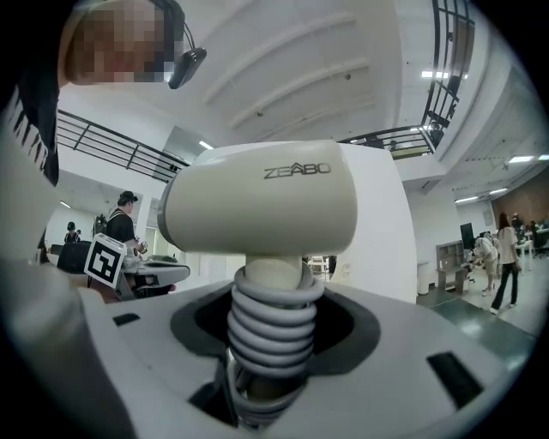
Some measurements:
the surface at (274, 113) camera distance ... 162.9 inches
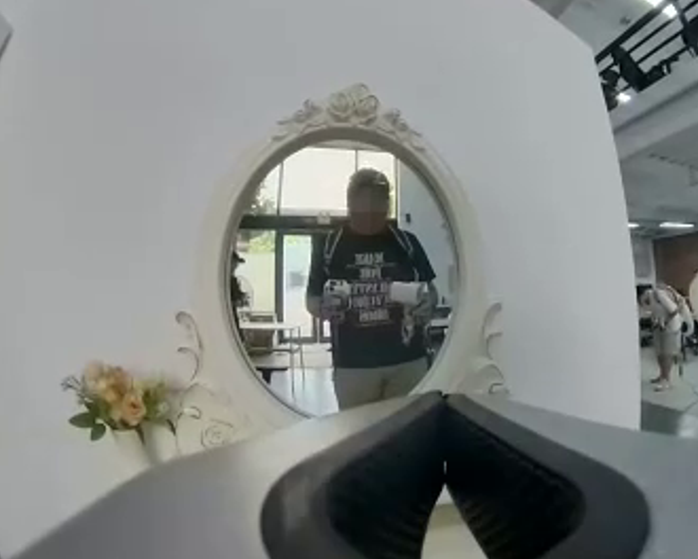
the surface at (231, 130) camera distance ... 23.0 inches
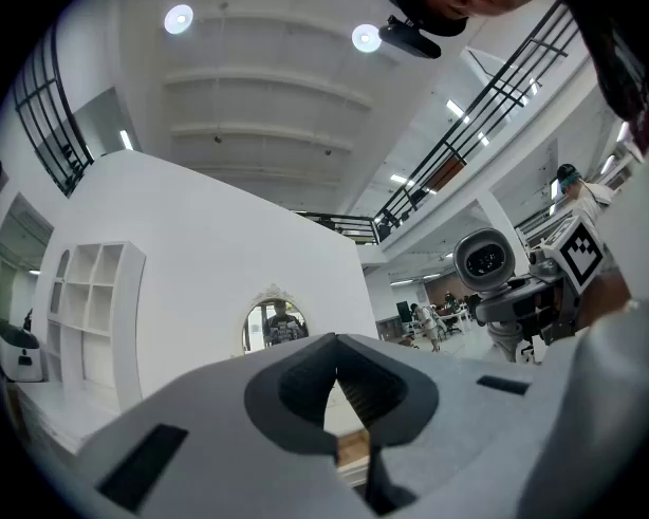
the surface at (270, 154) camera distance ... 169.6 inches
